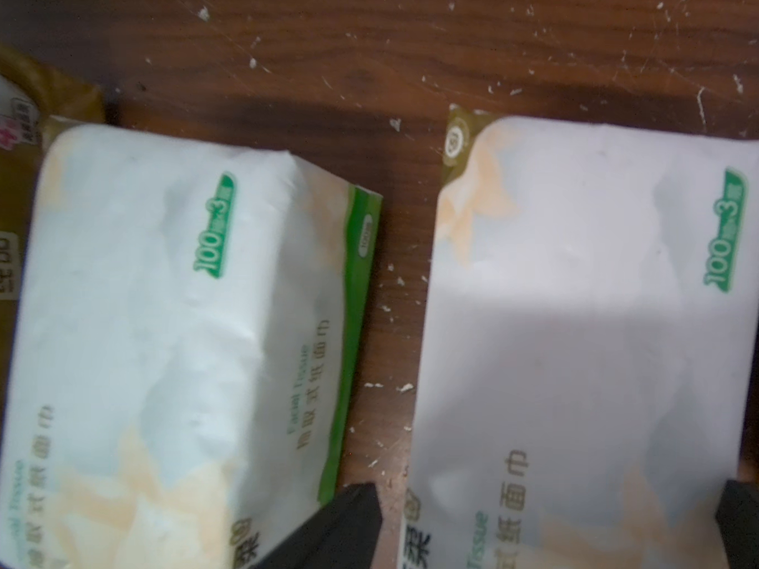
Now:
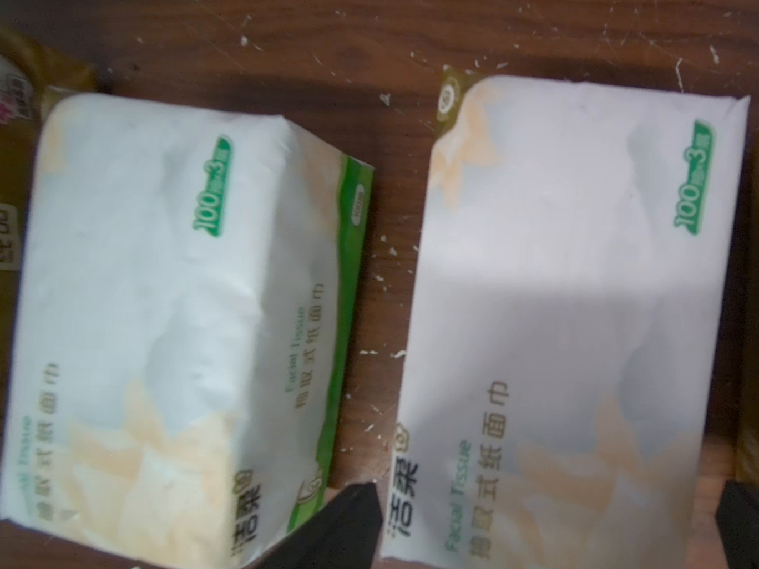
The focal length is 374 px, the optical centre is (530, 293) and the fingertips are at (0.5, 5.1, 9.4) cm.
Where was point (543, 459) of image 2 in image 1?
[565, 532]
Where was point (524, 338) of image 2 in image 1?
[541, 398]
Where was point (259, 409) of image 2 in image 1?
[259, 455]
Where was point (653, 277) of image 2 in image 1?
[682, 337]
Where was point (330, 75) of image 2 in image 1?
[339, 99]
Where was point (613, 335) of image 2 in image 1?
[638, 400]
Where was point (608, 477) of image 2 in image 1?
[635, 549]
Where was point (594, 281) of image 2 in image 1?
[618, 340]
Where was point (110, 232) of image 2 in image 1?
[109, 271]
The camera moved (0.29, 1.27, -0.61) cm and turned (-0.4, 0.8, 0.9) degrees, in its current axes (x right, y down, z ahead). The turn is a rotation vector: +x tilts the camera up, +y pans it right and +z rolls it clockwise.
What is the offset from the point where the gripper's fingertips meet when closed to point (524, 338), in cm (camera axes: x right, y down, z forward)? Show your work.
Same point in image 1: (541, 398)
Lens distortion: small
Corrected for the turn = (541, 398) rotated by (0.4, -0.8, -0.9) degrees = (537, 395)
Shift in y = 395 - 338 = 57 px
Pixels from centre = 395 - 293 = 102 px
Depth = (focal length × move down - pixels from centre × move ahead) / shift = (374 × 1.27 - 102 × (-0.61)) / 57 = (474.98 - (-62.22)) / 57 = 537.2 / 57 = 9.4 cm
Right of the camera = (x - centre x) × depth / focal length = (524 - 530) × 9.4 / 374 = -0.2 cm
Down from the camera = (y - centre y) × depth / focal length = (338 - 293) × 9.4 / 374 = 1.1 cm
Offset = (right, down, depth) - fingertips = (-0.2, 1.1, 9.4) - (0.5, 5.1, 9.4) = (-0.7, -4.0, 0.0) cm
Would the fingertips close on that exact spot? no
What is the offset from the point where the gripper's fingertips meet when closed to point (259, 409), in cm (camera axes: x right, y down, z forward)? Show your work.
Same point in image 1: (259, 455)
Lens distortion: small
Corrected for the turn = (259, 455) rotated by (0.4, -0.8, -0.9) degrees = (254, 458)
Shift in y = 458 - 409 = 49 px
Pixels from centre = 458 - 293 = 165 px
Depth = (focal length × move down - pixels from centre × move ahead) / shift = (374 × 1.27 - 165 × (-0.61)) / 49 = (474.98 - (-100.65)) / 49 = 575.63 / 49 = 11.7 cm
Right of the camera ≈ -8.5 cm
Down from the camera ≈ 3.4 cm
Offset = (right, down, depth) - fingertips = (-8.5, 3.4, 11.7) - (0.5, 5.1, 9.4) = (-9.0, -1.7, 2.3) cm
Would the fingertips close on that exact spot? no
